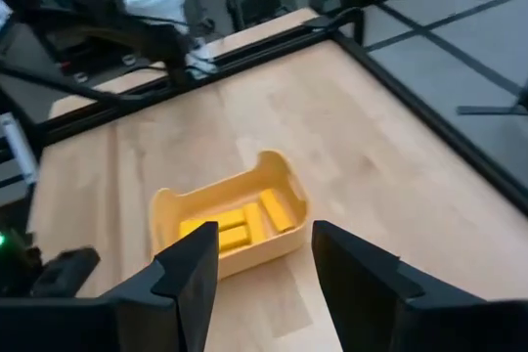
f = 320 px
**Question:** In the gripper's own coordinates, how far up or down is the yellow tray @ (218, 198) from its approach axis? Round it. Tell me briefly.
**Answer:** The gripper should go 15 cm down.

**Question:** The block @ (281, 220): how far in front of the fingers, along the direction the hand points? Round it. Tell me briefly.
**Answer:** 30 cm more.

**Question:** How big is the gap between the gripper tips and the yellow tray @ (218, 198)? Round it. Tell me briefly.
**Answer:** approx 39 cm

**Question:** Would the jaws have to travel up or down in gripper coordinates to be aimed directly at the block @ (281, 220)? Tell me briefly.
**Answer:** It's down.

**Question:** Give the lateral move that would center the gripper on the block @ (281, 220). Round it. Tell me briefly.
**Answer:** Roughly 5 cm right for the block @ (281, 220).

